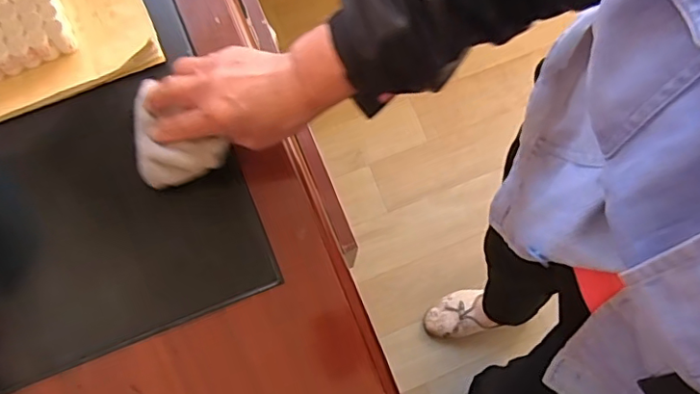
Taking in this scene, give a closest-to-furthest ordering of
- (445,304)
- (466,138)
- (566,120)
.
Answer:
(566,120)
(445,304)
(466,138)

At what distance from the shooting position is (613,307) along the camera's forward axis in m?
0.364

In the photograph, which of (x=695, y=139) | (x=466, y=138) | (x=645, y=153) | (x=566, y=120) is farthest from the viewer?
(x=466, y=138)

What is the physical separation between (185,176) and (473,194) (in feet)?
3.003

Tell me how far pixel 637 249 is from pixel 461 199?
102.6cm

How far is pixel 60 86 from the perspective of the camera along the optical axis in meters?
0.500

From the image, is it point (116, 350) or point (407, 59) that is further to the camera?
point (116, 350)

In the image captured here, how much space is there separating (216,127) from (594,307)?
0.998 ft

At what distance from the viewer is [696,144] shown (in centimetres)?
21.8

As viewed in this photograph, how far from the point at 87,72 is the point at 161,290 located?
20.8 cm

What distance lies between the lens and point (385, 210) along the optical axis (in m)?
1.275

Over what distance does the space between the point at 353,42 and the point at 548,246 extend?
193 mm

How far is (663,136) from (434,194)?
105.3 cm

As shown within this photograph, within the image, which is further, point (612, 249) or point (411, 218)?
point (411, 218)

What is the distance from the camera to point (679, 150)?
22.7 centimetres

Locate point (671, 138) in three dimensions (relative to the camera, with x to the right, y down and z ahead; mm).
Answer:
(135, -25, 232)

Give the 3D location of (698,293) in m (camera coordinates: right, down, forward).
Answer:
(0.141, 0.039, 0.222)

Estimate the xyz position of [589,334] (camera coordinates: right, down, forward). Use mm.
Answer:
(174, 100, 398)

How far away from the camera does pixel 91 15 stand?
1.718 ft

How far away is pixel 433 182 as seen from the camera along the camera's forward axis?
4.252 feet

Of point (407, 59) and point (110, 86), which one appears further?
point (110, 86)

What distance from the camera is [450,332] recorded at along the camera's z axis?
1.161 meters

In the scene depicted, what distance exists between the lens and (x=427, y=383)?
1159mm
